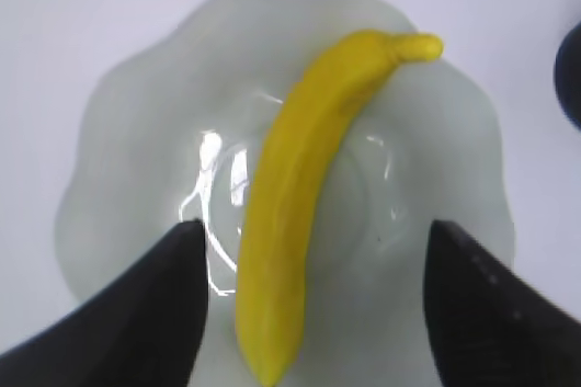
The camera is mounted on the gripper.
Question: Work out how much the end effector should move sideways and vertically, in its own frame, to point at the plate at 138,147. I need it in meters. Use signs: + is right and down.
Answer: [-0.09, 0.04]

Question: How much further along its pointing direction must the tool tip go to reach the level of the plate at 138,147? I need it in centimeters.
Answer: 16

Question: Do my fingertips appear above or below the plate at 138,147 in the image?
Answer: below

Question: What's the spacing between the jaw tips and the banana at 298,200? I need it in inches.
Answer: 6

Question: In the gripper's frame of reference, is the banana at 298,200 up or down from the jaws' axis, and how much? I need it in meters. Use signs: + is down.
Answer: 0.07

